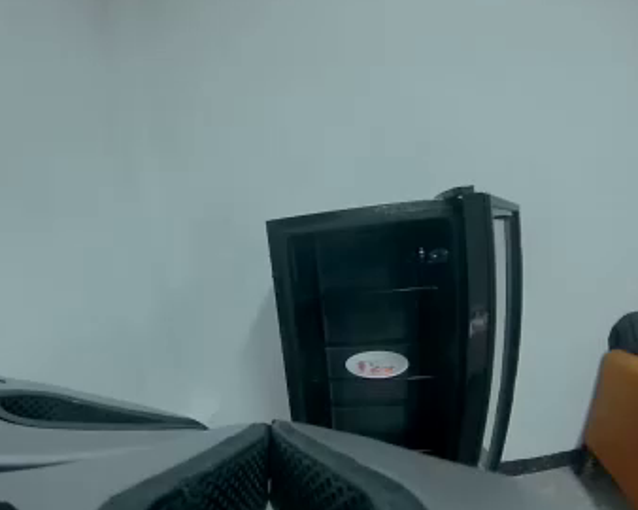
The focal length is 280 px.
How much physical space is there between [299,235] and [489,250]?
0.350 meters

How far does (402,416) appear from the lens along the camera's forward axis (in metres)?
0.877

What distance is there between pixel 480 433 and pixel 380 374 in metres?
0.253

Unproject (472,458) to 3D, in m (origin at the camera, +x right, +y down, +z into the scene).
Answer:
(0.338, 0.410, 0.493)

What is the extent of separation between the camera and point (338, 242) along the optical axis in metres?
0.839

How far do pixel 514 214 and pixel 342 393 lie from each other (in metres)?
0.741

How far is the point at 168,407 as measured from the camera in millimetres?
979

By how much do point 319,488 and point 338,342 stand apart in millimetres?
830

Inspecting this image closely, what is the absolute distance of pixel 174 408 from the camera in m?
0.992

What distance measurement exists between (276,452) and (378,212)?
49.6cm

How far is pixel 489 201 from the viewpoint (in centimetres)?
46.2

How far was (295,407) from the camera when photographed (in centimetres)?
59.0

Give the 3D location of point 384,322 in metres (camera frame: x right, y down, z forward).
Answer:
(0.200, 0.200, 0.852)

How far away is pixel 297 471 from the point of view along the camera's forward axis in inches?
3.25

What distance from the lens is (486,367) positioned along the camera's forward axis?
0.484 m

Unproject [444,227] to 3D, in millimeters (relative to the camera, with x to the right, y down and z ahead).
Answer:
(246, -55, 553)

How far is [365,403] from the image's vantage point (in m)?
0.890
